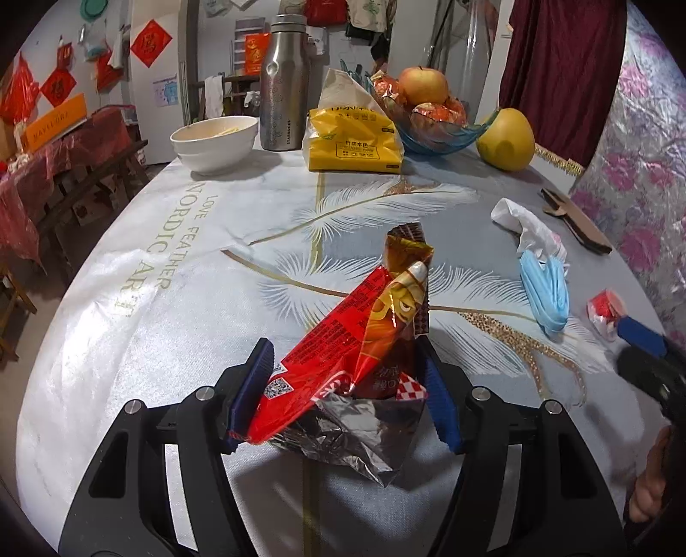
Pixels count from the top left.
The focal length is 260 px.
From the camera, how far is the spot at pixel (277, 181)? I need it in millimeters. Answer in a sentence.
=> The z-distance from the camera to the spot at pixel (277, 181) is 286 millimeters.
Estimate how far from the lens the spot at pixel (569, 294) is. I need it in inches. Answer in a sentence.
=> The spot at pixel (569, 294) sits 8.1 inches from the camera.
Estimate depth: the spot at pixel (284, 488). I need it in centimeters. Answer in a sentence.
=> Relative to the camera, the spot at pixel (284, 488) sits at a depth of 9.4 centimeters.
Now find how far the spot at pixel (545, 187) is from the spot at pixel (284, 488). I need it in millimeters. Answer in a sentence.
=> The estimated distance from the spot at pixel (545, 187) to the spot at pixel (284, 488) is 662 millimeters.
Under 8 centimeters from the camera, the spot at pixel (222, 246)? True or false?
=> false
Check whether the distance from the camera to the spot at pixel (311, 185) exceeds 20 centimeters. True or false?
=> true
